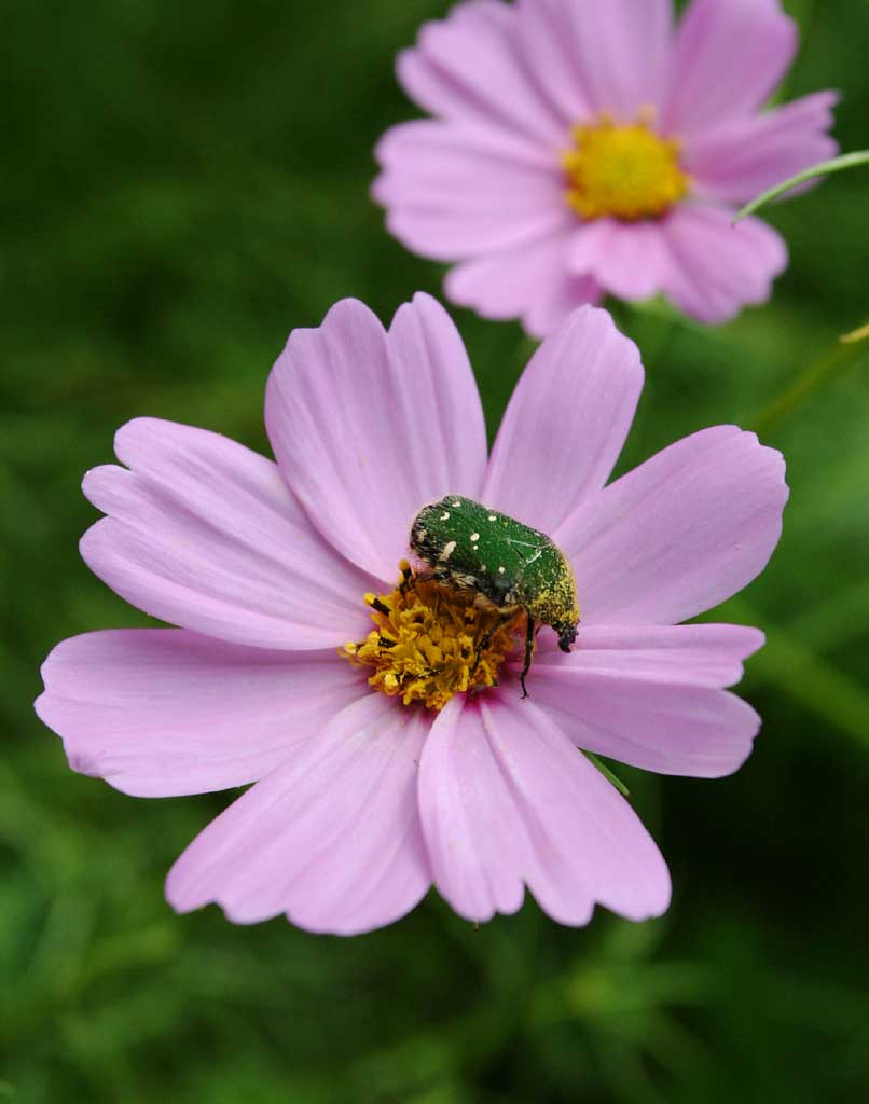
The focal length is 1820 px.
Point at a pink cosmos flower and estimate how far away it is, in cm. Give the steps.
Position in the image: (346, 543)
Edges: (37, 708), (771, 549)
Apparent size = √((771 − 37)² + (708 − 549)²) = 751 px
True size ≈ 5.8 cm
Depth = focal length × true size / apparent size = 1820 × 5.8 / 751 = 14.1 cm
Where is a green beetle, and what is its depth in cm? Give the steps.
Position in the image: (500, 565)
Edges: (423, 508), (576, 625)
Apparent size = √((576 − 423)² + (625 − 508)²) = 193 px
True size ≈ 1.5 cm
Depth = focal length × true size / apparent size = 1820 × 1.5 / 193 = 14.1 cm
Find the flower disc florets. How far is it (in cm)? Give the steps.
Position in the image: (431, 642)
Edges: (346, 644), (515, 642)
Apparent size = √((515 − 346)² + (644 − 642)²) = 169 px
True size ≈ 1.4 cm
Depth = focal length × true size / apparent size = 1820 × 1.4 / 169 = 15.1 cm
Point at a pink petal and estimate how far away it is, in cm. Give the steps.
Position in the image: (187, 706)
Edges: (37, 708), (363, 691)
Apparent size = √((363 − 37)² + (708 − 691)²) = 326 px
True size ≈ 2.5 cm
Depth = focal length × true size / apparent size = 1820 × 2.5 / 326 = 14.0 cm
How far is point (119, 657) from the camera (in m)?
0.14
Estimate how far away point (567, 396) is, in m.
0.14
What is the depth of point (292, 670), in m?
0.14
